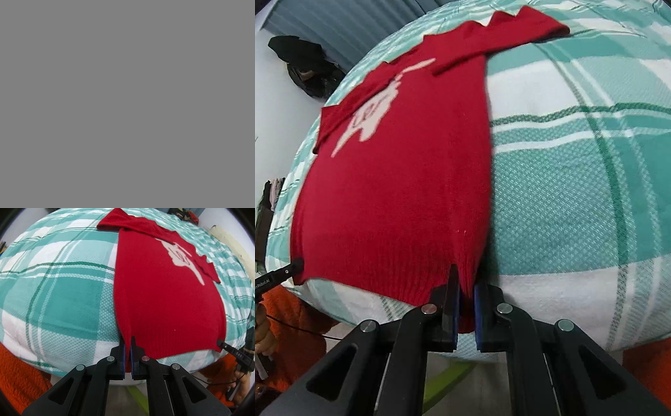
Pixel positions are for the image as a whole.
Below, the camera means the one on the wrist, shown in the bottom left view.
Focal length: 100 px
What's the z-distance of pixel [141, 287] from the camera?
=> 4.9 inches.
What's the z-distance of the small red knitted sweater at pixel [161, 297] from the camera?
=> 5.0 inches.
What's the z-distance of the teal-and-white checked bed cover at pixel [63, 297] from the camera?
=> 3.8 inches.
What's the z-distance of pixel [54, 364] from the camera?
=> 3.6 inches.
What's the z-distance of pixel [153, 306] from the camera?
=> 4.7 inches.
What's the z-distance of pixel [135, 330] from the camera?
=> 4.2 inches.
